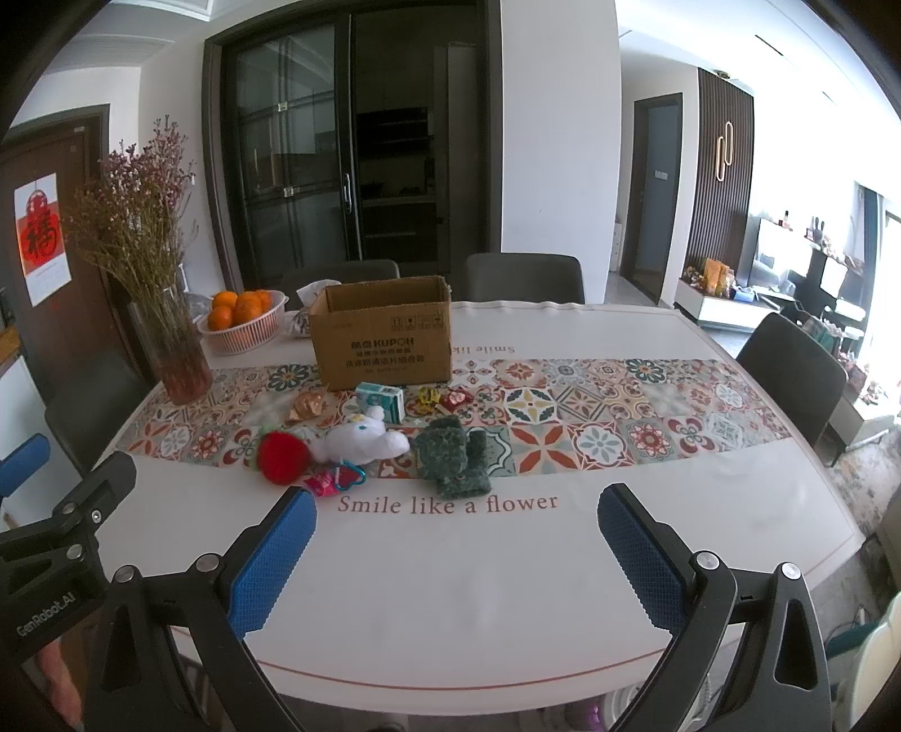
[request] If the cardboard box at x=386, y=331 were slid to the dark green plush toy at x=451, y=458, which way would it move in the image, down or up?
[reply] down
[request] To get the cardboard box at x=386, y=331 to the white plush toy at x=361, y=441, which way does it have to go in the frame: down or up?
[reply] down
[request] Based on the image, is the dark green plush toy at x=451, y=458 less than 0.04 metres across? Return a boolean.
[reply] false
